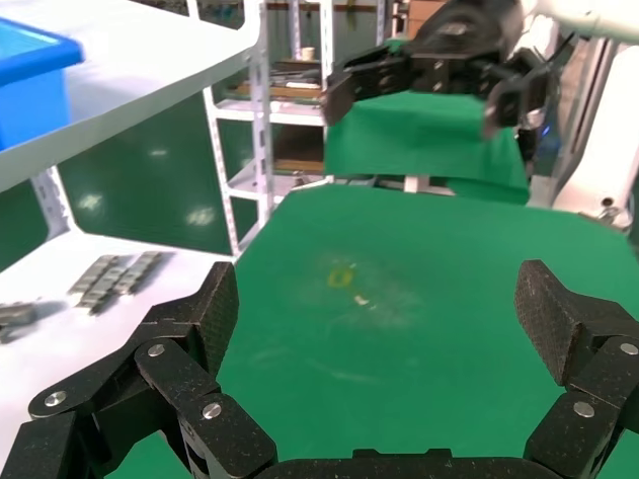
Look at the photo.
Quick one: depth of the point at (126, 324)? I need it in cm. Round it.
75 cm.
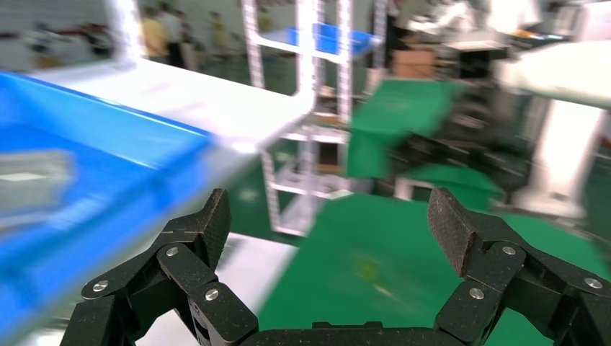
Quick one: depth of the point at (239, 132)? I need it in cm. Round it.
54 cm.
